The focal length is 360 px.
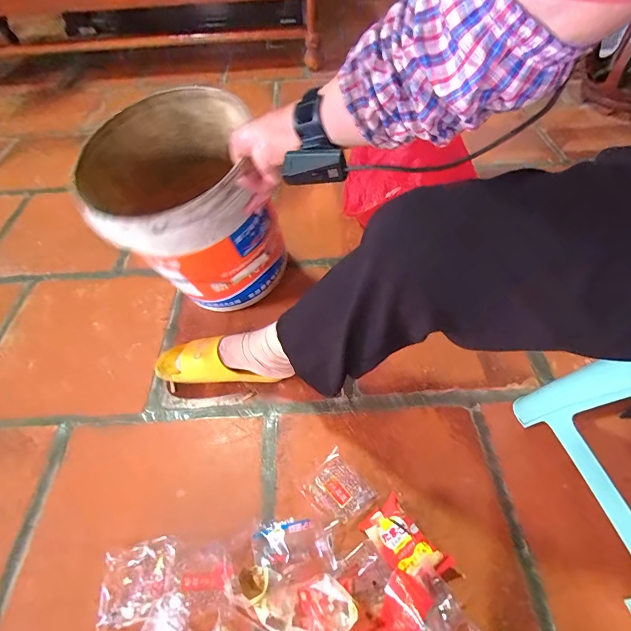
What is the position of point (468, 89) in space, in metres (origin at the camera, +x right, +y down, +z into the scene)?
(0.113, -0.168, 0.266)

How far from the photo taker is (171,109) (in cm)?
60.6

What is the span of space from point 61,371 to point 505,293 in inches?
29.51

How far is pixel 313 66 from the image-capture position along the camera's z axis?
1.43m

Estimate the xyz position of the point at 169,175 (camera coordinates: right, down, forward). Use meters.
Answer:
(-0.280, -0.269, 0.687)

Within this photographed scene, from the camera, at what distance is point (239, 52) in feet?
4.61

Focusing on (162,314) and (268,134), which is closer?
(268,134)

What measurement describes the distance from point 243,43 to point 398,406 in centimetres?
153.4

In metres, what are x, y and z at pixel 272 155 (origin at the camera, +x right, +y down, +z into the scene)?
(-0.053, -0.201, 0.448)

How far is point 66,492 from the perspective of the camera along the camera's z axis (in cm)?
54.5

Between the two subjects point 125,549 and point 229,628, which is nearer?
point 229,628

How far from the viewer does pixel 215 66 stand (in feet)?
4.46

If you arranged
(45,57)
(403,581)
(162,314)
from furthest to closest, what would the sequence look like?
(45,57) → (162,314) → (403,581)

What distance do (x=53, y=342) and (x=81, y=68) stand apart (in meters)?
1.31

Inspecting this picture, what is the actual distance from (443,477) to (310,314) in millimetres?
319

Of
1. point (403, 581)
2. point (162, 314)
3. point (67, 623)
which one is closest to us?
point (403, 581)

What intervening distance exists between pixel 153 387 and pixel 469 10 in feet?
2.18

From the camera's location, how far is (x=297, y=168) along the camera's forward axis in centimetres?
38.9

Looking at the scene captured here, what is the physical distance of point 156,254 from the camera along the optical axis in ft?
1.76

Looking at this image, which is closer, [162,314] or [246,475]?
[246,475]

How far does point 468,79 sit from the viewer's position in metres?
0.26

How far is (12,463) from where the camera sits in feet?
1.89

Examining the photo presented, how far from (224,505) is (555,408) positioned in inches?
19.98
